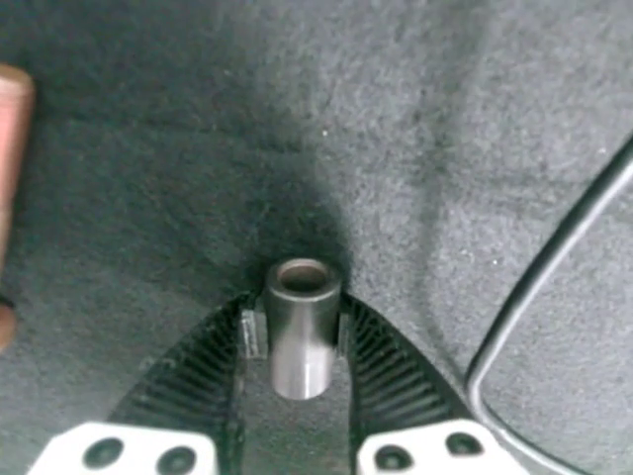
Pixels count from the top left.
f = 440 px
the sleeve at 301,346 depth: 12 cm.
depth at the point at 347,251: 14 cm.
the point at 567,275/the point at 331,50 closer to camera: The point at 331,50.
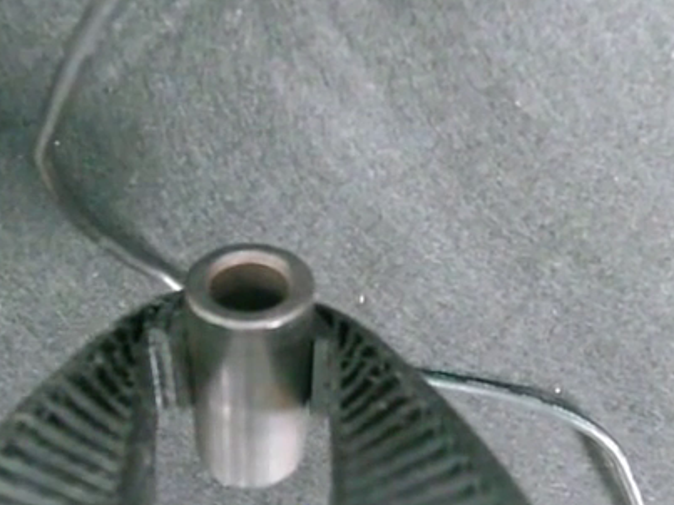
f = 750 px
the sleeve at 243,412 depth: 12 cm.
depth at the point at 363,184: 16 cm.
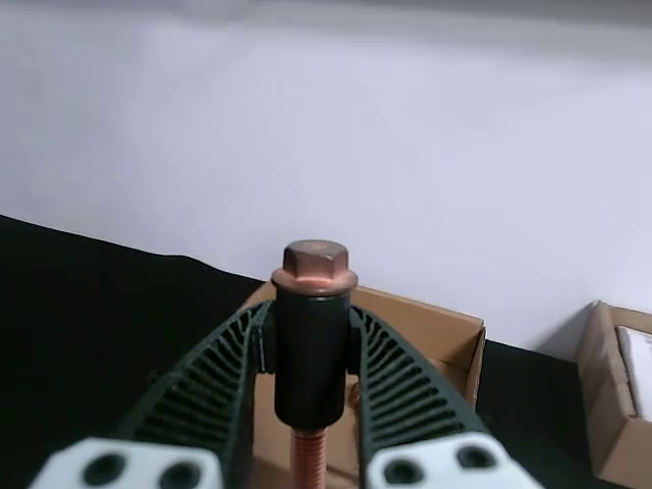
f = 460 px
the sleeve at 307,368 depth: 12 cm.
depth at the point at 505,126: 29 cm.
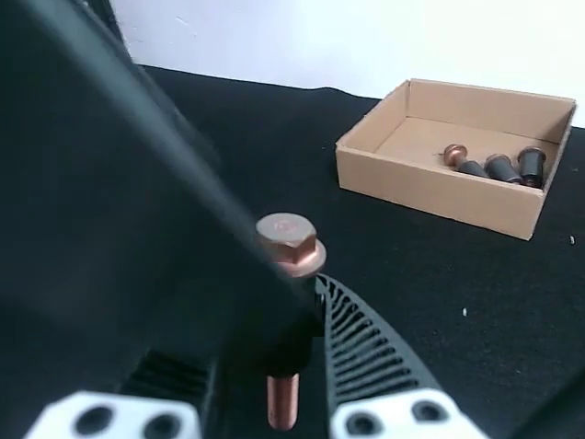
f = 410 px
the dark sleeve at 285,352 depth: 11 cm.
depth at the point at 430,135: 40 cm.
